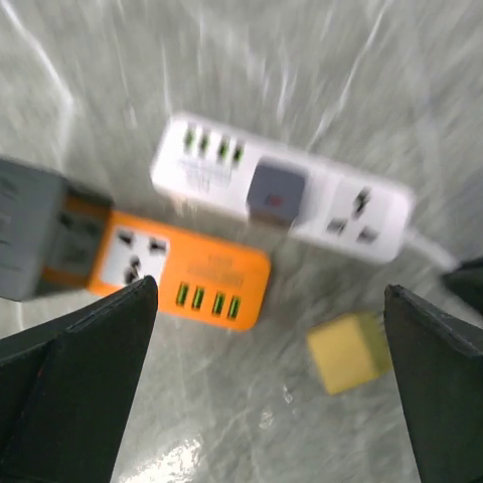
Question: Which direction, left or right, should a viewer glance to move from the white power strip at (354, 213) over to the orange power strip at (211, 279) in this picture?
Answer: left

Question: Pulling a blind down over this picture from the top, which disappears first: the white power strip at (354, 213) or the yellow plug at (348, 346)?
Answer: the white power strip

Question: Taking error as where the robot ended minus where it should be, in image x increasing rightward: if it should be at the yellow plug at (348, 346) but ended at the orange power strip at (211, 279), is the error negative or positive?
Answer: negative

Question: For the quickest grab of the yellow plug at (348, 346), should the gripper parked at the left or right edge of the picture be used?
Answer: right

